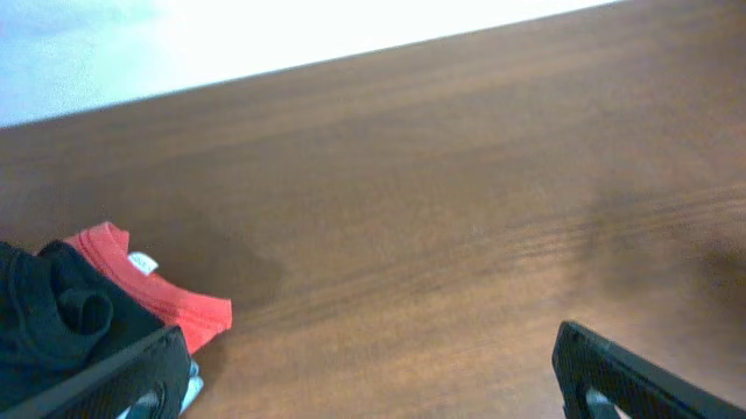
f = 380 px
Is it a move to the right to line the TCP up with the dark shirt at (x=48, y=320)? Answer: no
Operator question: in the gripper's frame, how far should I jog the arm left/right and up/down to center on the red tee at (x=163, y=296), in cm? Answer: 17.5 cm left, 13.0 cm down
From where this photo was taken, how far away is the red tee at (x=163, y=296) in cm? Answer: 31.4 cm
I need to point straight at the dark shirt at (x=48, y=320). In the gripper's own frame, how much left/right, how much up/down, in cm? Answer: 21.9 cm left, 10.6 cm down
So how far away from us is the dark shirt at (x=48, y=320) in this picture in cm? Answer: 25.2 cm
